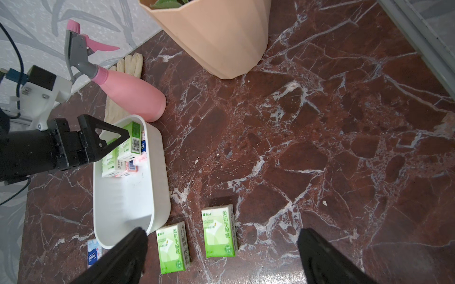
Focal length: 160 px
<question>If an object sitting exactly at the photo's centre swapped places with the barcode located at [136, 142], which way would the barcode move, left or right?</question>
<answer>right</answer>
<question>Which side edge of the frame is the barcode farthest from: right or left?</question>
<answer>right</answer>
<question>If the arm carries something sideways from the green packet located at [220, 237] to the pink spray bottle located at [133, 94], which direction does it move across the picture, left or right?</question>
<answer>left</answer>
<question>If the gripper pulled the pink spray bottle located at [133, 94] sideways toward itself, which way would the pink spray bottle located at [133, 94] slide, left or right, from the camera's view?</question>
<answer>right</answer>
